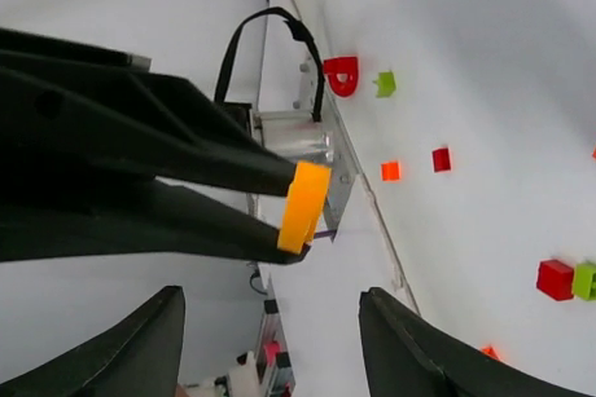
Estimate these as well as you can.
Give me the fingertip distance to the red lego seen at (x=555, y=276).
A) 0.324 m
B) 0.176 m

B) 0.176 m

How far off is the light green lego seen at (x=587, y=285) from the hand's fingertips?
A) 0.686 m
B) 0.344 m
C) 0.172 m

C) 0.172 m

